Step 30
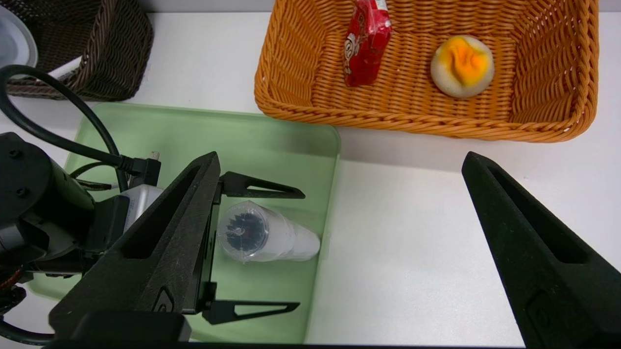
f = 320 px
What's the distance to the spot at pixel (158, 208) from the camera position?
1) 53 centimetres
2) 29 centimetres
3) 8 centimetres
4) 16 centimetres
3
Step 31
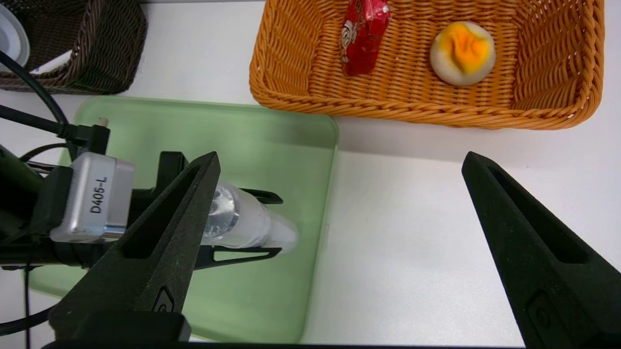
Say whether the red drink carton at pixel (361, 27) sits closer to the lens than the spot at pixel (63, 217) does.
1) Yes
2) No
2
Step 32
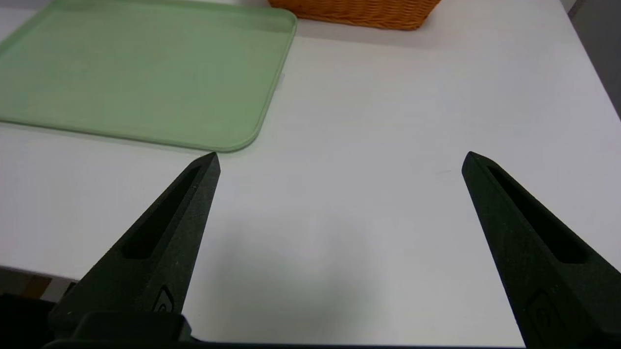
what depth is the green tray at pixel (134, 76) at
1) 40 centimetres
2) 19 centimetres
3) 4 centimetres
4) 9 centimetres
1
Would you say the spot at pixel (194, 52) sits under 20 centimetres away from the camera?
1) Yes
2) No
2
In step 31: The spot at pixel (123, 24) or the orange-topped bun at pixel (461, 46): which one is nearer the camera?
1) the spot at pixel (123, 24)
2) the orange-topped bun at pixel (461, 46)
2
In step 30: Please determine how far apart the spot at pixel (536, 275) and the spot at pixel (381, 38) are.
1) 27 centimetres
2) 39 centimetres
1
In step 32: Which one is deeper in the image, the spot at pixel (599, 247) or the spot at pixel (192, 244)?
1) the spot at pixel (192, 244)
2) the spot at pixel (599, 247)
2
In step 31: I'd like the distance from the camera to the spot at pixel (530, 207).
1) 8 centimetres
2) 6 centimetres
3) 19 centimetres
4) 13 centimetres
1
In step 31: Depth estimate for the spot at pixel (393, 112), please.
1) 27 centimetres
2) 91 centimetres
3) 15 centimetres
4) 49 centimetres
1
